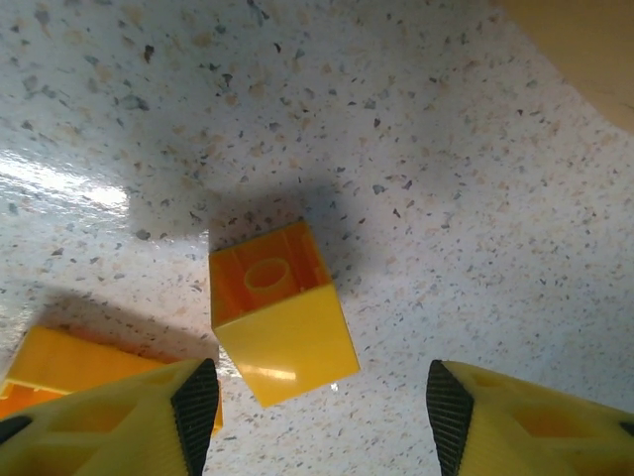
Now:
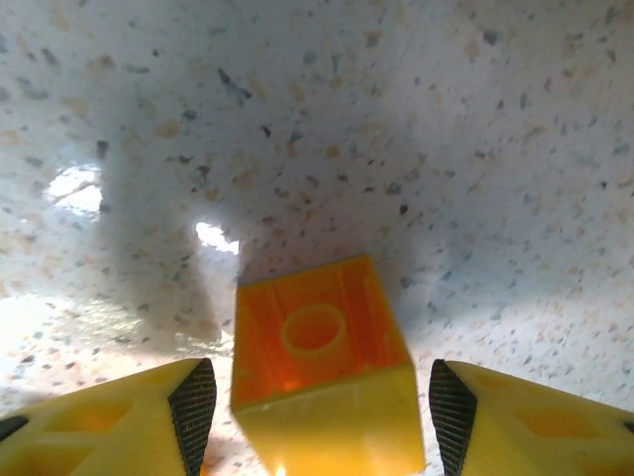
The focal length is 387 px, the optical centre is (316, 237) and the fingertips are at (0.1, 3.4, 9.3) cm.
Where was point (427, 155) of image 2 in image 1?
[395, 77]
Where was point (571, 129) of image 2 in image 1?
[496, 64]
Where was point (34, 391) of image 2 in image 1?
[58, 286]
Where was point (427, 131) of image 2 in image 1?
[395, 57]
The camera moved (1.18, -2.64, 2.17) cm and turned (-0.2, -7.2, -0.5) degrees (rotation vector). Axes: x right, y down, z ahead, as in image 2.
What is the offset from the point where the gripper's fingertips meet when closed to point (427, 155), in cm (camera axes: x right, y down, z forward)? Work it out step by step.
In image 1: (395, 77)
Lens distortion: small
Corrected for the turn = (395, 77) rotated by (0.2, 7.2, 0.5) degrees = (449, 71)
Parallax in y = 71 - 155 = -84 px
Pixels from centre = 71 - 237 = -166 px
Depth = (focal length * move down - pixels from centre * move ahead) / parallax = (387 * (-2.64) - (-166) * 2.17) / (-84) = (-1021.68 - (-360.22)) / (-84) = -661.46 / (-84) = 7.9 cm
Right of the camera = (x - centre x) * depth / focal length = (427 - 316) * 7.9 / 387 = 2.3 cm
Down from the camera = (y - centre y) * depth / focal length = (155 - 237) * 7.9 / 387 = -1.7 cm
Offset = (right, down, depth) - fingertips = (2.3, -1.7, 7.9) - (0.1, 3.4, 9.3) = (2.2, -5.1, -1.4) cm
Between the fingers? no
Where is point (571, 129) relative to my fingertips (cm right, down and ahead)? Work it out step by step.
In image 1: (496, 64)
Lens distortion: small
Corrected for the turn = (496, 64) rotated by (0.2, 7.2, 0.5) degrees = (561, 52)
Parallax in y = 52 - 129 = -77 px
Pixels from centre = 52 - 237 = -185 px
Depth = (focal length * move down - pixels from centre * move ahead) / parallax = (387 * (-2.64) - (-185) * 2.17) / (-77) = (-1021.68 - (-401.45)) / (-77) = -620.23 / (-77) = 8.1 cm
Right of the camera = (x - centre x) * depth / focal length = (571 - 316) * 8.1 / 387 = 5.3 cm
Down from the camera = (y - centre y) * depth / focal length = (129 - 237) * 8.1 / 387 = -2.3 cm
Offset = (right, down, depth) - fingertips = (5.3, -2.3, 8.1) - (0.1, 3.4, 9.3) = (5.2, -5.7, -1.2) cm
Between the fingers? no
